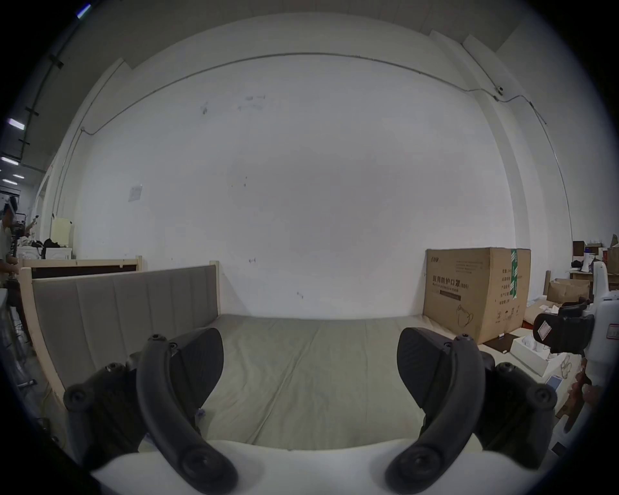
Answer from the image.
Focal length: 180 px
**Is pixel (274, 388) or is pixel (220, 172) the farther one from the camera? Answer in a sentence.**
Pixel (220, 172) is more distant.

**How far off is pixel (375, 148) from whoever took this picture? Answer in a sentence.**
That's 122 centimetres.

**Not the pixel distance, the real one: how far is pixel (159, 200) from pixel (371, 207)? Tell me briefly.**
roughly 180 centimetres

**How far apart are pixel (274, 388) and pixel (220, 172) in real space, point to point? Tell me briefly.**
Estimated: 142 centimetres.

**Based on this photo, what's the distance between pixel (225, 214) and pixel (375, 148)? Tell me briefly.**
Approximately 123 centimetres.

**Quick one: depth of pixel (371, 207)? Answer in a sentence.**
I'd estimate 121 centimetres.

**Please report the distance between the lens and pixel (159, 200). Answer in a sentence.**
It's about 126 centimetres away.

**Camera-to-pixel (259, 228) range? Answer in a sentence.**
The camera is 122 centimetres from pixel (259, 228).

